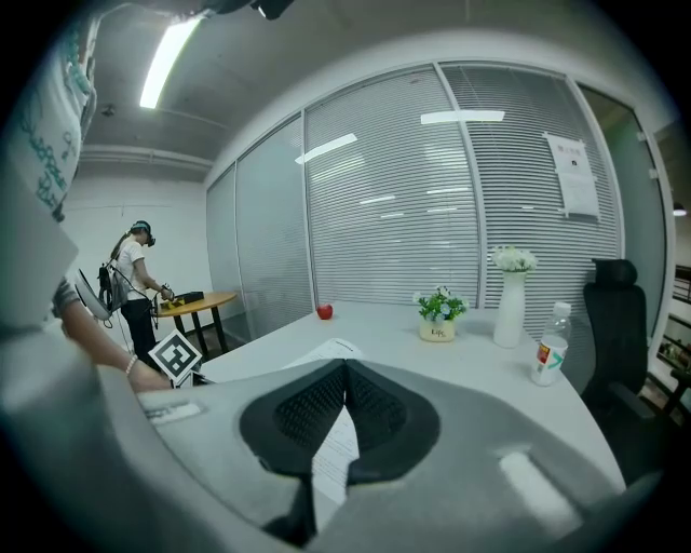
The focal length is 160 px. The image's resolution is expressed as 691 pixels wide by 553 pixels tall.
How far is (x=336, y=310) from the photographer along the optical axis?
0.96 meters

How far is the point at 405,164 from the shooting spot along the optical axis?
2.702 ft

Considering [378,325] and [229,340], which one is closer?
[378,325]

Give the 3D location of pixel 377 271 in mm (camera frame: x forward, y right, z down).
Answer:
(1014, 195, -47)

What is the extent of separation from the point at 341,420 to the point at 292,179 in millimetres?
1537

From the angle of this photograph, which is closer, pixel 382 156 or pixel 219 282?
pixel 382 156

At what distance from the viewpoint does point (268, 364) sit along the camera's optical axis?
44.7cm

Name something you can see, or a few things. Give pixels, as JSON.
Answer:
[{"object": "person", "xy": [135, 283]}]

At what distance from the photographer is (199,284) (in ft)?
7.15

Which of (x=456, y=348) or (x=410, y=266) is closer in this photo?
(x=456, y=348)

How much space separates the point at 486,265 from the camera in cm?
69.4

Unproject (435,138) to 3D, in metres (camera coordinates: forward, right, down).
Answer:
(0.710, 0.524, -0.825)

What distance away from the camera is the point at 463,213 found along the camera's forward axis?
733 mm

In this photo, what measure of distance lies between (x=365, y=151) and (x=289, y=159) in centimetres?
72.0

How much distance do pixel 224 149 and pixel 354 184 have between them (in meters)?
2.50

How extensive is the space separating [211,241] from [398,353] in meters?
3.02

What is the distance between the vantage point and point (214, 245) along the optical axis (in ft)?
6.89

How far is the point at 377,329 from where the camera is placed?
0.66m
